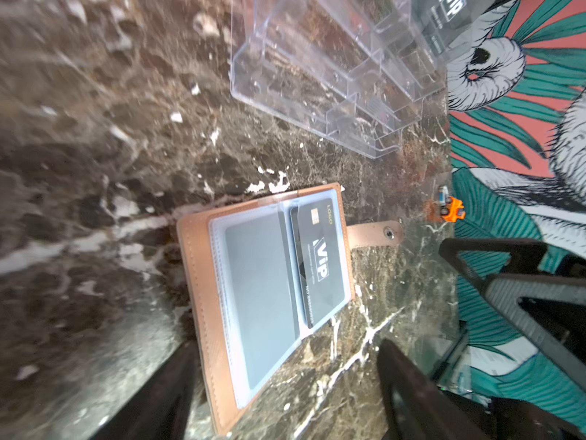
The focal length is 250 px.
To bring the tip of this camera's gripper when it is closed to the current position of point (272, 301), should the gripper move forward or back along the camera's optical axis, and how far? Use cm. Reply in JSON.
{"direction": "forward", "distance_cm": 6.4}

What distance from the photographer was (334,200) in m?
0.218

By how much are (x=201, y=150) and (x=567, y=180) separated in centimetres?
71.9

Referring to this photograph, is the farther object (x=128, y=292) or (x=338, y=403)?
(x=338, y=403)

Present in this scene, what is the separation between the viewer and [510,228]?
57.5cm

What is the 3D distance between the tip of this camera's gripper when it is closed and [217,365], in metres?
0.054

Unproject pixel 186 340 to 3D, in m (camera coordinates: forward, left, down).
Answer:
(0.129, 0.056, 0.058)

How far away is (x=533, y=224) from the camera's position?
1.804ft

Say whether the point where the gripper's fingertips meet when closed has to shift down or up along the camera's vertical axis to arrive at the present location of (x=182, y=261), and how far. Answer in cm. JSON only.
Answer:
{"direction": "up", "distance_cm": 2.9}

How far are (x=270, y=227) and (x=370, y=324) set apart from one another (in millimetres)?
182

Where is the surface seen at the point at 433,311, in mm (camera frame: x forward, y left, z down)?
(443, -245, 148)

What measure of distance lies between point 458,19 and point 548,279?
8.35 inches

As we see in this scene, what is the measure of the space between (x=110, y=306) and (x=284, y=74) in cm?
17.8

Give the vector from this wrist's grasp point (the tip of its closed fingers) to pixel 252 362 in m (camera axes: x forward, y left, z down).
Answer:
(0.051, 0.021, 0.031)

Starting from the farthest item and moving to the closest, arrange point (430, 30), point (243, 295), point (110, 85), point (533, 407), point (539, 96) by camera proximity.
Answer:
1. point (539, 96)
2. point (533, 407)
3. point (430, 30)
4. point (243, 295)
5. point (110, 85)

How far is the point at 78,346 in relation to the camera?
98mm

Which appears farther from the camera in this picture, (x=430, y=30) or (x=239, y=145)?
(x=430, y=30)

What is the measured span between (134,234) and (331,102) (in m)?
0.199

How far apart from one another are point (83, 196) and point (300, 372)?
0.177 metres

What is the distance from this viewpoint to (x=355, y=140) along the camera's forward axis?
259 mm

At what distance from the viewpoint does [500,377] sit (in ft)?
1.936

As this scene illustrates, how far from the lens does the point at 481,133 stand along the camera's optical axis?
61.5 centimetres

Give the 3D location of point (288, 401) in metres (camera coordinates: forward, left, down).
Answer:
(0.182, 0.004, 0.123)

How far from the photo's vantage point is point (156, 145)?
0.120 m

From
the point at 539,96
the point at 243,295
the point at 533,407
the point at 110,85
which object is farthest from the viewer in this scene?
the point at 539,96

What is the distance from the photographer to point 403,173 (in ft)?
1.193

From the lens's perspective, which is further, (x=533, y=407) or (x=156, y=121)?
(x=533, y=407)
